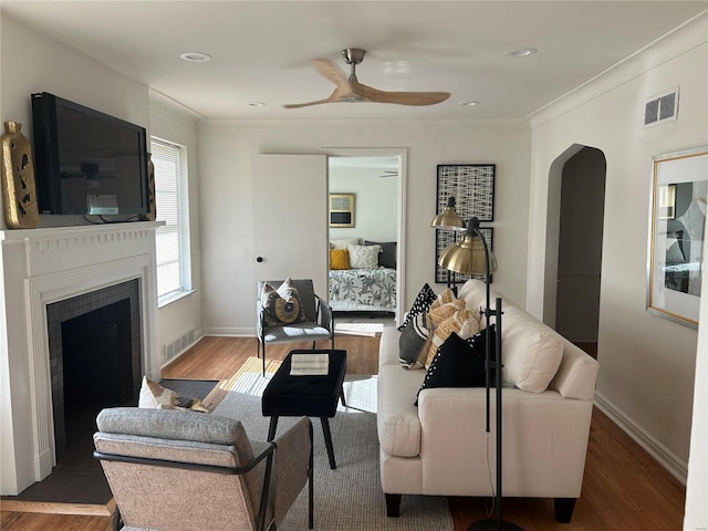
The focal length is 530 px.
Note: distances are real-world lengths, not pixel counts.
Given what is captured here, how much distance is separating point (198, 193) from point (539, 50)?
4.00 metres

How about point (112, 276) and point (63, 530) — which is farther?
point (112, 276)

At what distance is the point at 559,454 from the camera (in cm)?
243

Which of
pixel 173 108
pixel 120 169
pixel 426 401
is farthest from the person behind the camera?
pixel 173 108

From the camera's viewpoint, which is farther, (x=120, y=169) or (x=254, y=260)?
(x=254, y=260)

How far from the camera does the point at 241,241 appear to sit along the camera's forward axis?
6043mm

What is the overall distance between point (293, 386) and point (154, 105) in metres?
3.08

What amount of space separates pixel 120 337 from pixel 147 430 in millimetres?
2383

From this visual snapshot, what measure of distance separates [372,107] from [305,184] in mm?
1204

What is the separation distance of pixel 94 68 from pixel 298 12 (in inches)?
64.9

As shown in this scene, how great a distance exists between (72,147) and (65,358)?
1.60 meters

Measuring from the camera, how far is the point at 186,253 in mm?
5734

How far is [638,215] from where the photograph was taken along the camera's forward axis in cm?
342

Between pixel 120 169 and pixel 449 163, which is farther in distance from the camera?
pixel 449 163

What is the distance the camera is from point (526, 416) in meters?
2.42

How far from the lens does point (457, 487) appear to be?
8.13 ft

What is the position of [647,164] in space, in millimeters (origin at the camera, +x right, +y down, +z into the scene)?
(1839, -634, 3312)

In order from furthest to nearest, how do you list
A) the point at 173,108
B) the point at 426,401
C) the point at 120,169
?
the point at 173,108, the point at 120,169, the point at 426,401

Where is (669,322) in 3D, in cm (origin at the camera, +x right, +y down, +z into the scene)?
(183, 33, 307)

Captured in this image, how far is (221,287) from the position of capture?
6094 millimetres

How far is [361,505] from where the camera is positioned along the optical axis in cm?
267

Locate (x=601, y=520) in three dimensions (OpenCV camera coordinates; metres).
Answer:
(1.20, 1.24, 2.56)

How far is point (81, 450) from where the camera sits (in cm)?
318
